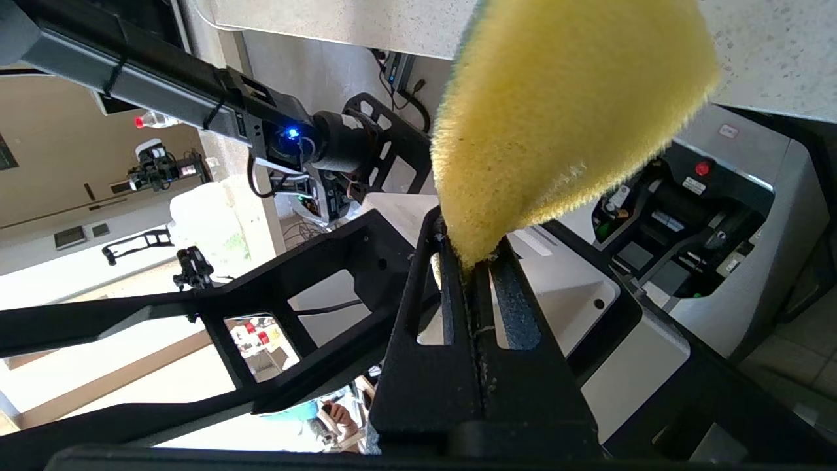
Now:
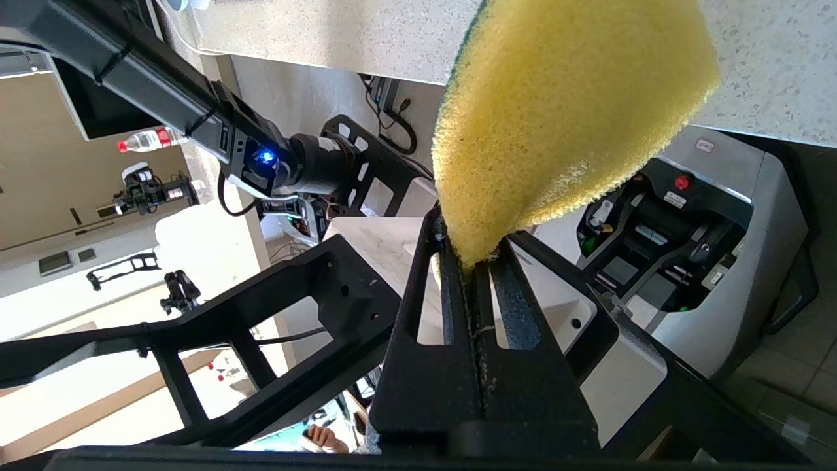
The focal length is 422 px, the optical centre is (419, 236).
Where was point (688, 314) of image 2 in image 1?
[701, 300]
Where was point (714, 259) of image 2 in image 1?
[730, 246]
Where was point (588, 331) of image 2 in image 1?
[610, 313]
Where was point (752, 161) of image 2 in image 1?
[777, 148]
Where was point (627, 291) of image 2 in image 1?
[642, 276]
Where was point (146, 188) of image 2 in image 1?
[159, 165]
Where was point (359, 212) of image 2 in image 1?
[381, 190]
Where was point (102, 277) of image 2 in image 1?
[117, 252]
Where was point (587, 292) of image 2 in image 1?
[610, 274]
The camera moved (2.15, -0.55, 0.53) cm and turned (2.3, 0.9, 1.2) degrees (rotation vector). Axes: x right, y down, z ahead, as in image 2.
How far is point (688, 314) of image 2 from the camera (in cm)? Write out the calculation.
Same point in image 1: (701, 300)
Lens distortion: small
Without the rotation = (701, 300) rotated by (-2.3, -0.9, -1.2) degrees = (695, 311)
Parallax in x = 695 - 688 = 7 px, too small to triangulate
Depth by eye ≈ 96.3 cm
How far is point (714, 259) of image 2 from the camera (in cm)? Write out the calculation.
Same point in image 1: (730, 246)
Lens distortion: small
Without the rotation = (730, 246) rotated by (-2.3, -0.9, -1.2) degrees = (721, 256)
Parallax in x = 721 - 714 = 7 px, too small to triangulate
Depth by eye ≈ 99.1 cm
